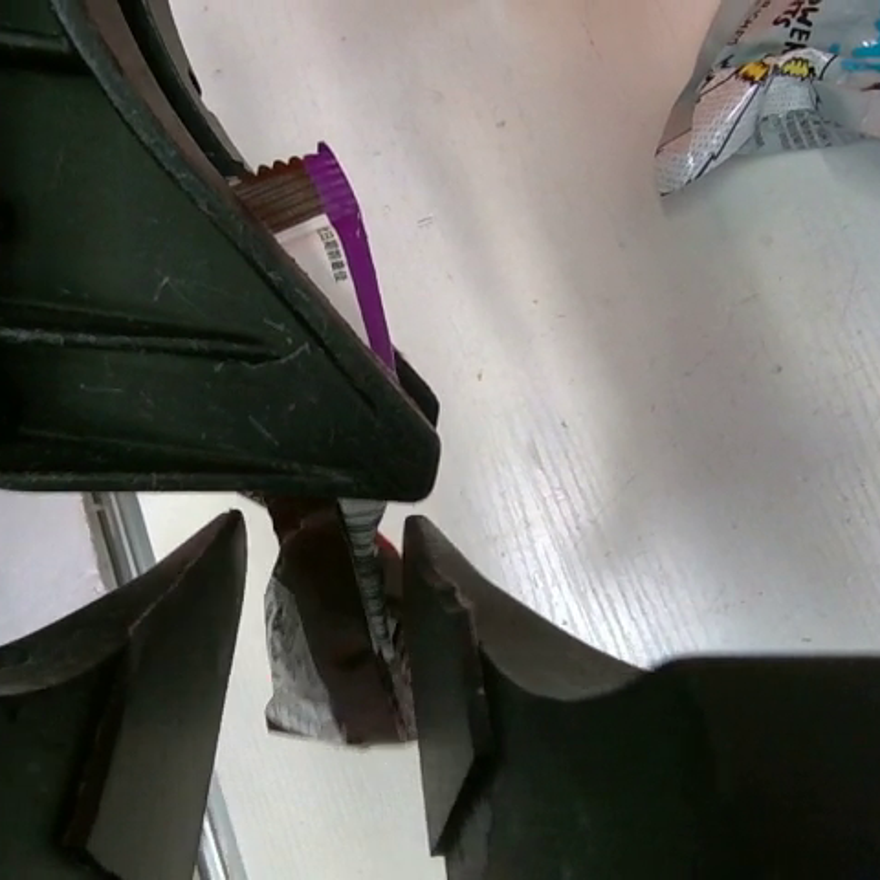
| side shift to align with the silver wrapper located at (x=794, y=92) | right: 5 inches |
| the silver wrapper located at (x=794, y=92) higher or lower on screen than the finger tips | higher |
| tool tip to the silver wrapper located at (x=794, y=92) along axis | 5 inches |
